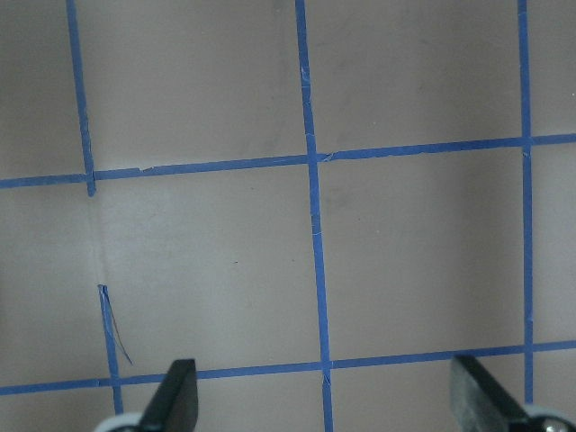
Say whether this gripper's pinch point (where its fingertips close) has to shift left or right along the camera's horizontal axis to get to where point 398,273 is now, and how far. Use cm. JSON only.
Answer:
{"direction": "right", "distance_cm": 11.2}

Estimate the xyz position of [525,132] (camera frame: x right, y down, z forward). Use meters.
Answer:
(0.260, -0.092, 0.461)

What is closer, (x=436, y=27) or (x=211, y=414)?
(x=436, y=27)

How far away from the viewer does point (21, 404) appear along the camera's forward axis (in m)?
0.492

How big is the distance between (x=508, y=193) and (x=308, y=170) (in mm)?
226

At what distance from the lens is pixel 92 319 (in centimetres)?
48.1

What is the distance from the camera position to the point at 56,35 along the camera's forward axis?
0.444 metres

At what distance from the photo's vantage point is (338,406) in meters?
0.497

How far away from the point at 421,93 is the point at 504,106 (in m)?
0.093

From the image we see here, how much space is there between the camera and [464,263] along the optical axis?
478mm

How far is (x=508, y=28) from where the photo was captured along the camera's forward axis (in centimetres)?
44.8

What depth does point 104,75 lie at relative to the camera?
0.449 m

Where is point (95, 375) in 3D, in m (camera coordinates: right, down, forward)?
(-0.227, 0.187, 0.489)

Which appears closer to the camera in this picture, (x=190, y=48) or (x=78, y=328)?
(x=190, y=48)

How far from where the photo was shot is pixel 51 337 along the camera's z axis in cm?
48.3

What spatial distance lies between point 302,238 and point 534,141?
0.278 m

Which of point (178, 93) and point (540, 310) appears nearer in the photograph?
point (178, 93)

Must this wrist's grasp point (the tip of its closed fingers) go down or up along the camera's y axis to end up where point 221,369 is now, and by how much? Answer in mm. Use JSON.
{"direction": "down", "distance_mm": 122}

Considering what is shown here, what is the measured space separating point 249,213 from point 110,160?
163 mm

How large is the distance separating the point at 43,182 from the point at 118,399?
0.265 metres

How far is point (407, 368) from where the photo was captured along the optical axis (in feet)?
1.614

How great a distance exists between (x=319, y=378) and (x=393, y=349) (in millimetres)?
93

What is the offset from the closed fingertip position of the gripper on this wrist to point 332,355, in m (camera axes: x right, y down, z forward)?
(0.038, 0.105, 0.329)

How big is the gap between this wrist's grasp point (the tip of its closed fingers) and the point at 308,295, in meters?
0.322

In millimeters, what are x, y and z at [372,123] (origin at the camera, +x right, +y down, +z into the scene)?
(90, -101, 459)
